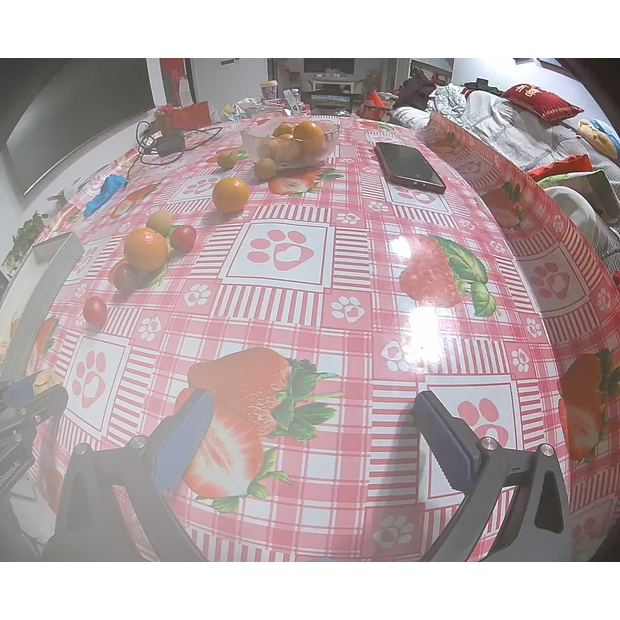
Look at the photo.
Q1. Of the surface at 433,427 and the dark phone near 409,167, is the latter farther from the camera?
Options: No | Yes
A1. Yes

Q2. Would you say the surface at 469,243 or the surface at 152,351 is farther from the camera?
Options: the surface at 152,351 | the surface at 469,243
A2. the surface at 469,243

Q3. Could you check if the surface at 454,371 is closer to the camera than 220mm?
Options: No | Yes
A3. Yes

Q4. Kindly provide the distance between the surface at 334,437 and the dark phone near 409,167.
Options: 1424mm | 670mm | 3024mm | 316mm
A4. 316mm

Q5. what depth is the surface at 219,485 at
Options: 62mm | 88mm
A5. 88mm

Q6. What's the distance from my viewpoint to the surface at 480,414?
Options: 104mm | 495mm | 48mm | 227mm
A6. 104mm

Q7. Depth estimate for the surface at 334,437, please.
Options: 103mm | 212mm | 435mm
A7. 103mm

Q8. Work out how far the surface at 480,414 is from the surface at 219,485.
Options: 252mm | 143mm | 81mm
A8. 143mm

